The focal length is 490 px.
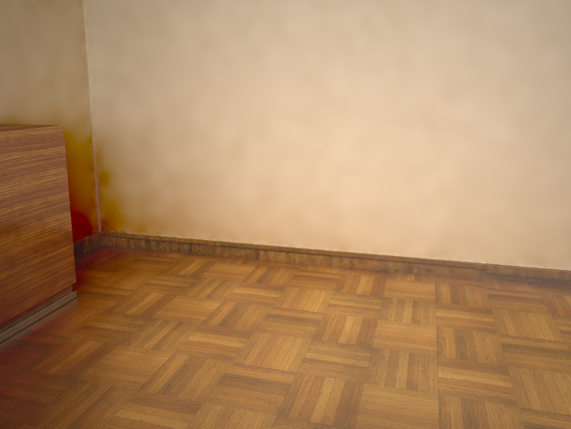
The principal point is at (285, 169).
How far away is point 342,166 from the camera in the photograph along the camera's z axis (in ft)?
9.43

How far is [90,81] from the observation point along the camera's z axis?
3.25m

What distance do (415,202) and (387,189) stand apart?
6.7 inches

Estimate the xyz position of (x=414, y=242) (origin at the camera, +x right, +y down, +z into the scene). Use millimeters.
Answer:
(739, 413, 2831)

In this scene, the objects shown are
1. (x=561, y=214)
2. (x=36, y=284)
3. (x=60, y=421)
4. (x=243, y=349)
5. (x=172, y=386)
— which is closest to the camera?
(x=60, y=421)

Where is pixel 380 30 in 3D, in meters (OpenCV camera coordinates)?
(0.52, -0.76, 2.69)

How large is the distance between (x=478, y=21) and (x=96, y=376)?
2.41m

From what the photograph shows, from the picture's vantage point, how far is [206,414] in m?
1.64

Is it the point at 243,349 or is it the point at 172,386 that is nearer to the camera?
the point at 172,386

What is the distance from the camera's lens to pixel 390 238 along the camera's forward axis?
2866mm

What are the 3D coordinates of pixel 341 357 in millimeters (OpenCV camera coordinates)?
(226, 753, 1985)

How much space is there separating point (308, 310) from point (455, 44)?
5.16ft

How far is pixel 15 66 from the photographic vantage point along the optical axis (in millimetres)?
2668

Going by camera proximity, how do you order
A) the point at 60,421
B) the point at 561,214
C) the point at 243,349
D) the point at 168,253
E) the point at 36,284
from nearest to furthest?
the point at 60,421 < the point at 243,349 < the point at 36,284 < the point at 561,214 < the point at 168,253

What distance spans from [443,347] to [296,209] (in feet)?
4.00

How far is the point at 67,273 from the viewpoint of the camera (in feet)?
8.16

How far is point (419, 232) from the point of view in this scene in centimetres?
282

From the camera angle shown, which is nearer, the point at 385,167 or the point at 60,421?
the point at 60,421

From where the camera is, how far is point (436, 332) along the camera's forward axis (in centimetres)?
218

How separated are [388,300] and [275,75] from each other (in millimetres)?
1407

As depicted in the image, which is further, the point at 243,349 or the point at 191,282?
the point at 191,282

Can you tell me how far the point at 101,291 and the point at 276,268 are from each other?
99 centimetres

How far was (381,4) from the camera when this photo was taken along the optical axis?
105 inches
